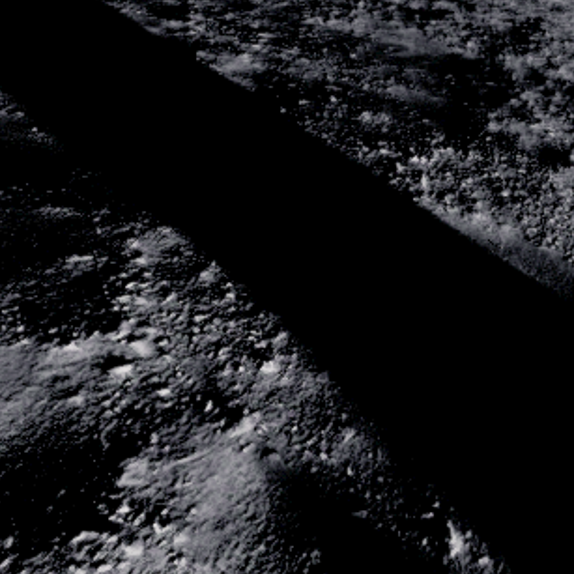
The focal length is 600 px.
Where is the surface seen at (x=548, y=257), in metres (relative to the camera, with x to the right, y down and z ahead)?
(2.15, -0.25, 4.74)

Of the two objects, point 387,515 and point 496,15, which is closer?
point 387,515

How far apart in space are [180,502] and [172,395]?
0.46 metres

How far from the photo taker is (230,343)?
2.85 m

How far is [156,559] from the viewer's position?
200cm

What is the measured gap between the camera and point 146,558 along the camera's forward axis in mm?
1990

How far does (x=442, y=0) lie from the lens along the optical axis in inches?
348

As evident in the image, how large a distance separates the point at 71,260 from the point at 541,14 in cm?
1010

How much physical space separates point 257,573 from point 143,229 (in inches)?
73.2

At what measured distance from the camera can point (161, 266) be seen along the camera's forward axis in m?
3.07

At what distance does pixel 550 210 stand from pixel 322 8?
4032 mm

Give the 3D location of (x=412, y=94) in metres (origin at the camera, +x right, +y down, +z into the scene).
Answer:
(1.36, -2.08, 6.20)

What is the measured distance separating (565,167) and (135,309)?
5091 mm

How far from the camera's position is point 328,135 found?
5.01 meters

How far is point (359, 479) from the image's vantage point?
2.53 meters

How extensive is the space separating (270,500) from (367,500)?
16.7 inches

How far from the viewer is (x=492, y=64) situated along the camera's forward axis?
302 inches

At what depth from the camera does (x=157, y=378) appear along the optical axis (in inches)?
99.7

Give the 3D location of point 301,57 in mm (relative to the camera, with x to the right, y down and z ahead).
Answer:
(172, -2428, 6125)
